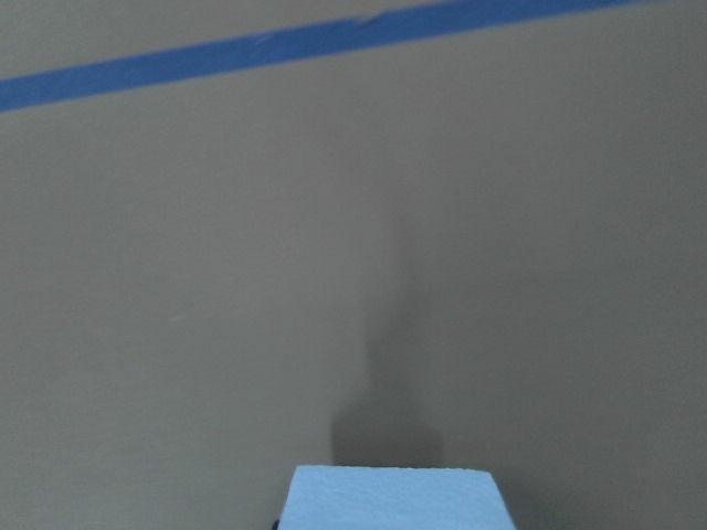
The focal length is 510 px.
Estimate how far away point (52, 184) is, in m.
0.17
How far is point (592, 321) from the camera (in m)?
0.17
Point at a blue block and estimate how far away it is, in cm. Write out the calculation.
Location: (333, 497)
Edges: (288, 497), (500, 497)
Span in pixels = 500 − 288 = 212 px
Real span ≈ 5.4 cm
Distance from the camera = focal length × real span / span in pixels = 510 × 5.4 / 212 = 13.0 cm
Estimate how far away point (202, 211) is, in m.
0.17
